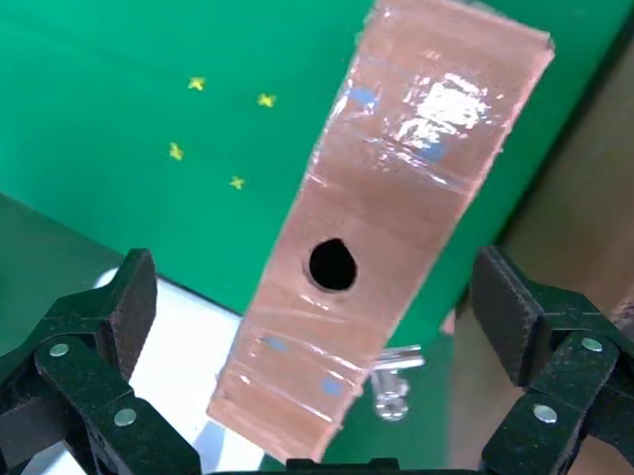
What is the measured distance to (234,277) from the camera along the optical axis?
0.454 meters

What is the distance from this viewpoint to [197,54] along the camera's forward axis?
1.236 feet

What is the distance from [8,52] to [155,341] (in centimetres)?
29.7

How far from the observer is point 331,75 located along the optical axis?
362 mm

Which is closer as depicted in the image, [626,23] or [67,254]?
[626,23]

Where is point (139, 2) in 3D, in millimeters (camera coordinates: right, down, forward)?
(-135, -178, 369)

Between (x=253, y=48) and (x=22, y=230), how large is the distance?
0.310m

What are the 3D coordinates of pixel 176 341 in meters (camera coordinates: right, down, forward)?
(-0.141, 0.103, 0.492)

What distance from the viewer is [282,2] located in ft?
1.146

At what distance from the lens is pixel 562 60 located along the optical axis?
32.7 centimetres

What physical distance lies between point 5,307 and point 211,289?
263 mm

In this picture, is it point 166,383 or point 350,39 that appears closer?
point 350,39

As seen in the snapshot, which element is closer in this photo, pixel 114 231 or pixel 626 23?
pixel 626 23

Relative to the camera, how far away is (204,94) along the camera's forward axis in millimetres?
389

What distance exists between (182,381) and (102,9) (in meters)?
0.353

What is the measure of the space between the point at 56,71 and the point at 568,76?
0.391m

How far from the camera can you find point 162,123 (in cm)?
40.6

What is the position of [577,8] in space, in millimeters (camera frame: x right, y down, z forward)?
(158, -140, 314)

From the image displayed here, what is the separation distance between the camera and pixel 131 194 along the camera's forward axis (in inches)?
17.45

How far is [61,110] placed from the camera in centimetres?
42.3

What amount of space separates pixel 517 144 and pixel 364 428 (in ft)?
0.975
